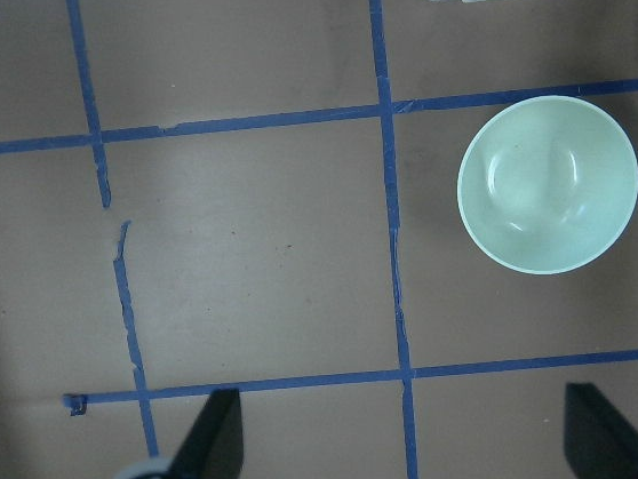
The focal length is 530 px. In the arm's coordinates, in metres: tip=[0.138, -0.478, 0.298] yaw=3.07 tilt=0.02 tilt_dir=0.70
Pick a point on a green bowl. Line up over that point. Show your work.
Green bowl: pixel (547, 182)
Spot straight below the gripper: (380, 227)
Error right in the image ≈ 0.141 m
Error up in the image ≈ 0.038 m
Image right, in the arm's axes = (cos(yaw), sin(yaw)) = (cos(3.07), sin(3.07)) = (-0.997, 0.072)
Image up, in the arm's axes = (-sin(yaw), cos(yaw)) = (-0.072, -0.997)
Move = error right × image right + error up × image up = 0.141 × (-0.997, 0.072) + 0.038 × (-0.072, -0.997) = (-0.143, -0.028) m
Goal = tip + move = (0.138, -0.478) + (-0.143, -0.028) = (-0.005, -0.506) m
Length of the move = √((-0.143)² + (-0.028)²) = 0.146 m
Lined up before moving (within 0.02 m)? 0.146 ≥ 0.02, so no
